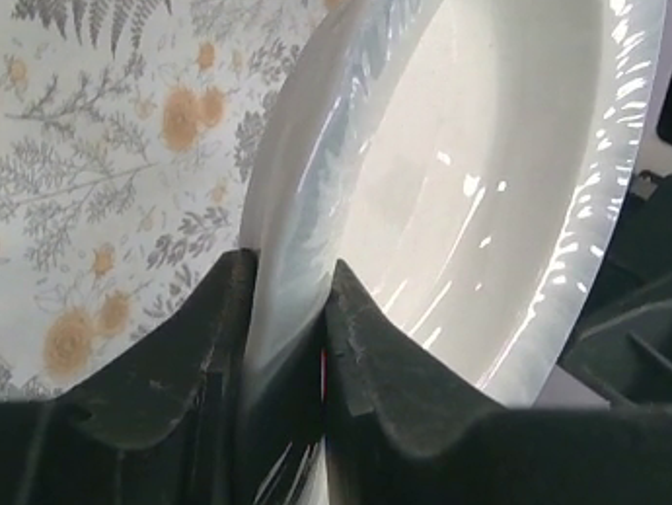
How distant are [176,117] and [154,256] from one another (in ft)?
0.316

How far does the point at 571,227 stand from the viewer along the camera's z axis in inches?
8.81

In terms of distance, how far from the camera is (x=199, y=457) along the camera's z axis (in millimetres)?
69

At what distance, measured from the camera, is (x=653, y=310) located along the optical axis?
29.2cm

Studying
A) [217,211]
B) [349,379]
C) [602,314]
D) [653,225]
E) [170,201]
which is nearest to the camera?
[349,379]

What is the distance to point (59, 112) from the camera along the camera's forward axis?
415mm

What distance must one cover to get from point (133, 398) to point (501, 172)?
0.155m

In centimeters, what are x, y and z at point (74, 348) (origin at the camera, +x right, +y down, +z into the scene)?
(-15.6, 5.7, 45.6)

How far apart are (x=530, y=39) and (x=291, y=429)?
4.79 inches

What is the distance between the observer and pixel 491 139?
0.209 m

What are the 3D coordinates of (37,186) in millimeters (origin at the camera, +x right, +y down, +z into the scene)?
(-164, -36, 409)

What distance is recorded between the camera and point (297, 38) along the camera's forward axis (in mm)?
672

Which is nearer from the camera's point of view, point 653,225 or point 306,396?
point 306,396

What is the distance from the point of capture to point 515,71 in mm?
199

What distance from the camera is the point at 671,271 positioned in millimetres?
307

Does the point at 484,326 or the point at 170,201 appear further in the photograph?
the point at 170,201

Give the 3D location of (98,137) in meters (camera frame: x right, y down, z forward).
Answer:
(-0.143, -0.069, 0.448)

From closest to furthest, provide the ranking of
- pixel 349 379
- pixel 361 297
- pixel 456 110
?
pixel 349 379 → pixel 361 297 → pixel 456 110

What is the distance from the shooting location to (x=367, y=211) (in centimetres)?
17.8

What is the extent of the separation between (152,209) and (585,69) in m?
0.362

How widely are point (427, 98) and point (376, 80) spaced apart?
7.2 centimetres

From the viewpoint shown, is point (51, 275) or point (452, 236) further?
point (51, 275)

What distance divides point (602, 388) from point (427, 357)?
223mm
